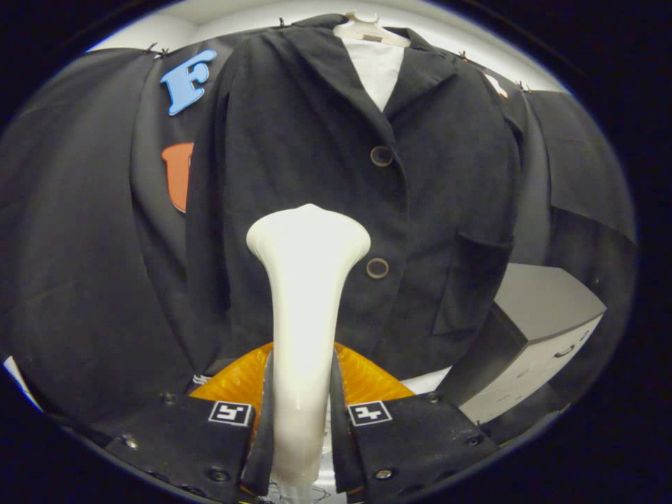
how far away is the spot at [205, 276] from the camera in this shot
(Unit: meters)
Somewhere near 0.249 meters.
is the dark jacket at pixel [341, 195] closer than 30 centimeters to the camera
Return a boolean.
True
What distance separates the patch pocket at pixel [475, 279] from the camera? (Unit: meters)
0.243 meters from the camera.
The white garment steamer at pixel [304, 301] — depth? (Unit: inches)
It's 4.7 inches away.
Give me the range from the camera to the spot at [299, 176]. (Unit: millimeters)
203 millimeters.
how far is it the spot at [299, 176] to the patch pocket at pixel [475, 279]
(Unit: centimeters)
About 24.8 centimeters, straight-line.
